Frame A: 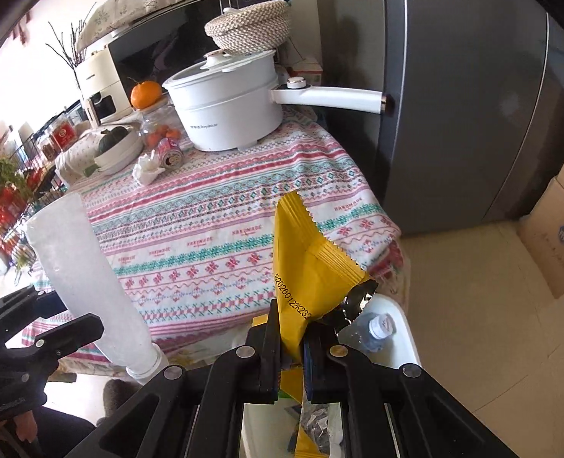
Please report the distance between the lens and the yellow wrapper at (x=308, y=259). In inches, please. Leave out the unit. 3.7
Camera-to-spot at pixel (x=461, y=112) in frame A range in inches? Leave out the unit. 11.7
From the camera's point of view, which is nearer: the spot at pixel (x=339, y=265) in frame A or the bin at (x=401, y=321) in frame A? spot at pixel (x=339, y=265) in frame A
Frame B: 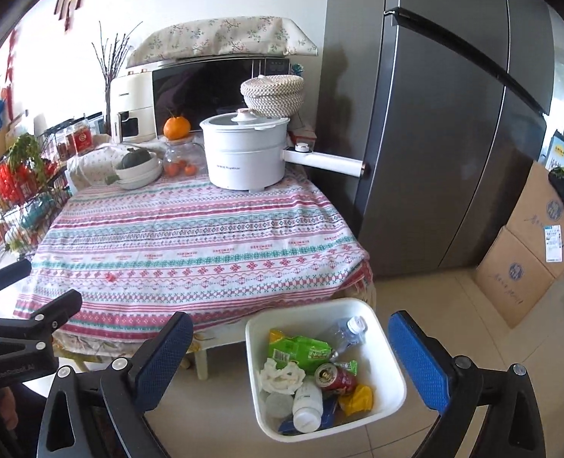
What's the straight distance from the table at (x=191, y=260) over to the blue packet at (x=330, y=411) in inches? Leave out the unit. 14.0
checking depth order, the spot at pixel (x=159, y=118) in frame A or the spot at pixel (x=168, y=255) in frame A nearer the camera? spot at pixel (x=168, y=255) in frame A
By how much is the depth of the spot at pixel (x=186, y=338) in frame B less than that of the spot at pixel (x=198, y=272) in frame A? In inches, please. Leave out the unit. 7.2
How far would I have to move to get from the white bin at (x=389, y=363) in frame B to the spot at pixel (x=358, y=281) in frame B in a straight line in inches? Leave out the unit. 6.2
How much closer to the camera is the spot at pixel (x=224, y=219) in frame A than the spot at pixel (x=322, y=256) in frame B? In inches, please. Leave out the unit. 2.4
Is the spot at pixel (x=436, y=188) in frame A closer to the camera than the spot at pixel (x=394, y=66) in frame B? no
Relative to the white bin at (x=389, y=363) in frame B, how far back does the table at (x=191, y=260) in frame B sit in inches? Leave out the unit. 3.9
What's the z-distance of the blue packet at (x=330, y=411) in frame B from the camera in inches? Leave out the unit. 11.6
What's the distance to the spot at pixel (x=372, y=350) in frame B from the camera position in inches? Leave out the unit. 13.8
